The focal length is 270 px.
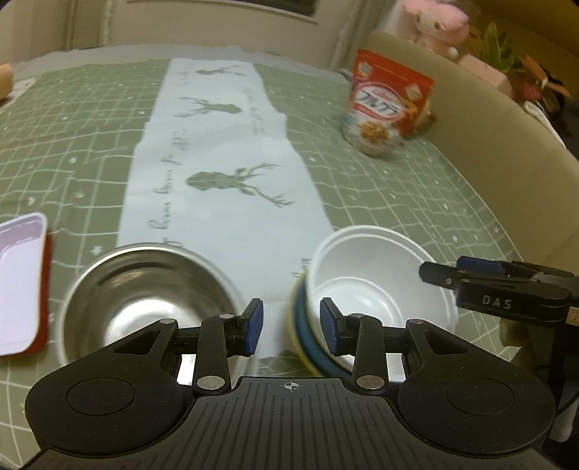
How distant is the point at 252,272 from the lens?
12.48 inches

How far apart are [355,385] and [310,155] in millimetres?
503

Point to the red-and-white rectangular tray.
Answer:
(22, 282)

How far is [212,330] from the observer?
0.293ft

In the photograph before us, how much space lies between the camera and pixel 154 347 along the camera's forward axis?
7.3 centimetres

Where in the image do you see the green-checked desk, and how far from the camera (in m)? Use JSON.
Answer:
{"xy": [416, 188], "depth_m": 0.593}

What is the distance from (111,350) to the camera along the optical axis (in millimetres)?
66

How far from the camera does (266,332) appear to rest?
0.27m

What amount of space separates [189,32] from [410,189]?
1997 millimetres

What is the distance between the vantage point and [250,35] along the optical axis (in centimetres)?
162.8

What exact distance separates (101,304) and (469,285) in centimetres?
30.7

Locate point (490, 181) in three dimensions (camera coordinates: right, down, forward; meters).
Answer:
(0.550, -0.159, 0.579)

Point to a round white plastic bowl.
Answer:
[380,275]

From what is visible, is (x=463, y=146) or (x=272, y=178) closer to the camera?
(x=272, y=178)

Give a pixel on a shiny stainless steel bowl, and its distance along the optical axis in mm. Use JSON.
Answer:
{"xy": [145, 297], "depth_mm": 247}

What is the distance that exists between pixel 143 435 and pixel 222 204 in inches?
13.81

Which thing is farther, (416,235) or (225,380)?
(416,235)

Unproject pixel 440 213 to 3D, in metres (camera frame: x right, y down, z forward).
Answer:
(0.349, -0.059, 0.556)

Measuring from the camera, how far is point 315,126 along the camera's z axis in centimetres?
62.7

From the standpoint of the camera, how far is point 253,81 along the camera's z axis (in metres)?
0.72

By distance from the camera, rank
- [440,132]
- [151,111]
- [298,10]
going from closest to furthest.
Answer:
[151,111] → [440,132] → [298,10]
